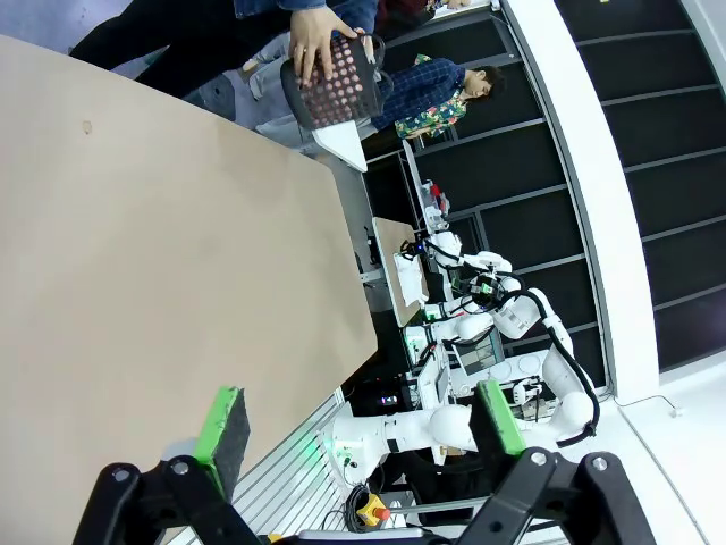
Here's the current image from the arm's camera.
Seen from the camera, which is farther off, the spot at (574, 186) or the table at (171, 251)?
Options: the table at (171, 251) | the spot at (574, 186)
the spot at (574, 186)
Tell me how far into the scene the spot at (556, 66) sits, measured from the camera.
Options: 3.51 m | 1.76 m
3.51 m
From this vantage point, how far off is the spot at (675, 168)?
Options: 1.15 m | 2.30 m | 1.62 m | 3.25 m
3.25 m
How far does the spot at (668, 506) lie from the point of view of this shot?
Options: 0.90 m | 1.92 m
1.92 m
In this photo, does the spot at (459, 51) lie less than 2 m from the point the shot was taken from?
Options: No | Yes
No
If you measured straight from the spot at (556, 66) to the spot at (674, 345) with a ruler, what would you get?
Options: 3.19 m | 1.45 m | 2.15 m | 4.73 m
3.19 m
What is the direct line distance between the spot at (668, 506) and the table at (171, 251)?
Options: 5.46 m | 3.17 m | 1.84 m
3.17 m
